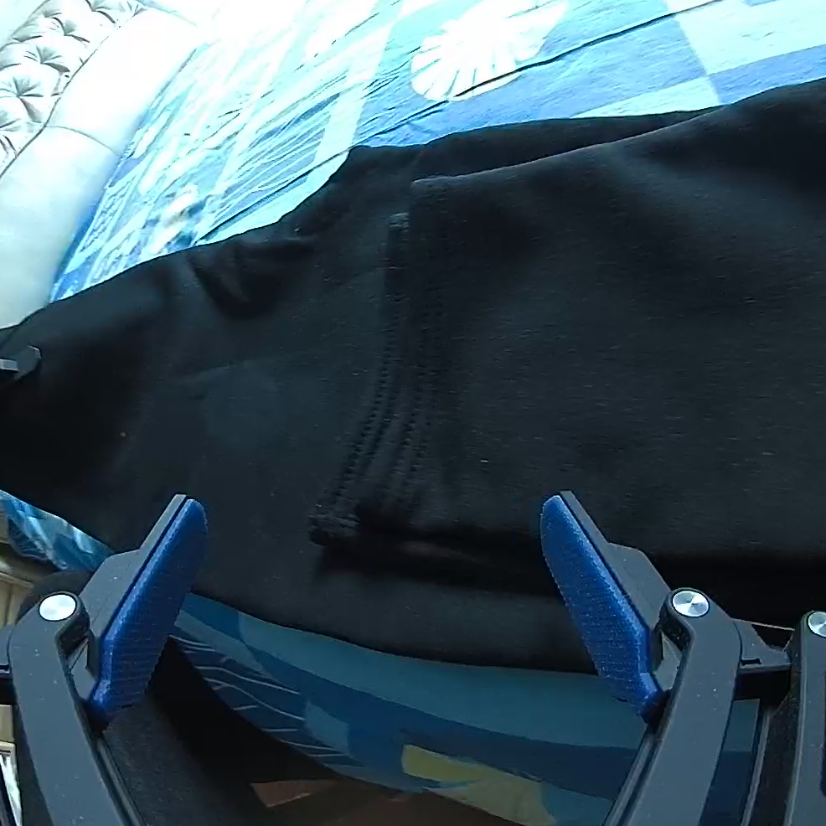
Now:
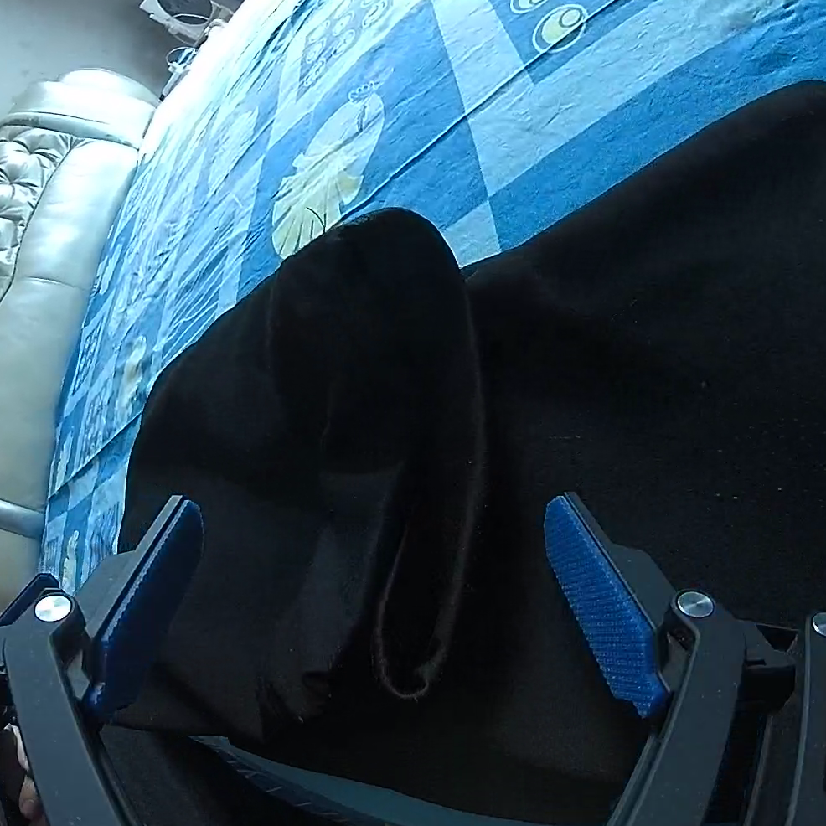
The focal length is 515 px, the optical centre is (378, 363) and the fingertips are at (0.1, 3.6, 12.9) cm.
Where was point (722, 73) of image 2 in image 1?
out of view
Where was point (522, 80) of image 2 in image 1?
[734, 1]
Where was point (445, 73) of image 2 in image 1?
out of view
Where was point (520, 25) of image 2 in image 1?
out of view
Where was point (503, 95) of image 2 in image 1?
[713, 7]
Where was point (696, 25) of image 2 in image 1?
out of view
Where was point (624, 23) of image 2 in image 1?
out of view
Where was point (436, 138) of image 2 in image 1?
[639, 23]
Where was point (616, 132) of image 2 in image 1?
out of view
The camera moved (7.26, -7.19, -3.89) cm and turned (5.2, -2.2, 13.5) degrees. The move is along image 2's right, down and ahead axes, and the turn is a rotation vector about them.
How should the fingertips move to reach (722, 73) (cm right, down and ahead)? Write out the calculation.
Same point in image 1: out of view, so can't triangulate
Depth by eye ≈ 13.3 cm
Right of the camera ≈ 12.5 cm
Down from the camera ≈ -10.6 cm
Offset = (right, down, depth) − fingertips = (12.5, -10.6, 13.3) − (0.1, 3.6, 12.9) = (12.4, -14.2, 0.4) cm
Would the fingertips close on that exact spot? no
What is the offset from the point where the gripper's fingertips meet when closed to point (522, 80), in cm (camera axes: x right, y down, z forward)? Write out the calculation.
Same point in image 1: (734, 1)
Lens distortion: too large to triangulate
Depth by eye ≈ 21.4 cm
Right of the camera ≈ 6.9 cm
Down from the camera ≈ -13.6 cm
Offset = (right, down, depth) − fingertips = (6.9, -13.6, 21.4) − (0.1, 3.6, 12.9) = (6.8, -17.2, 8.5) cm
Would the fingertips close on that exact spot? no
